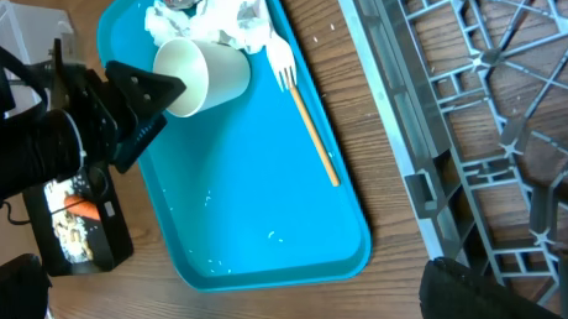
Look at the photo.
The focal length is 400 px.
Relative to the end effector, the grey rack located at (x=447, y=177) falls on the right.
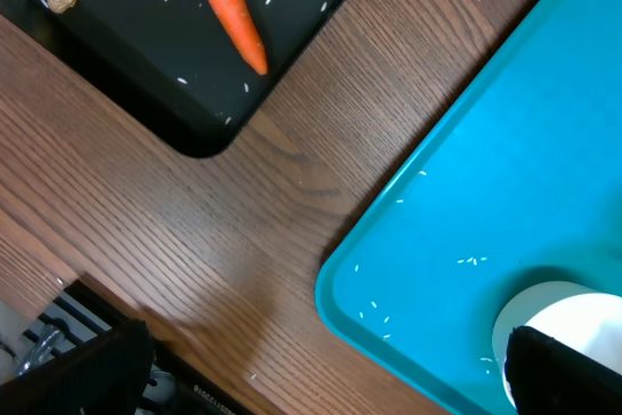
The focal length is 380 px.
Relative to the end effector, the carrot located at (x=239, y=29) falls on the left.
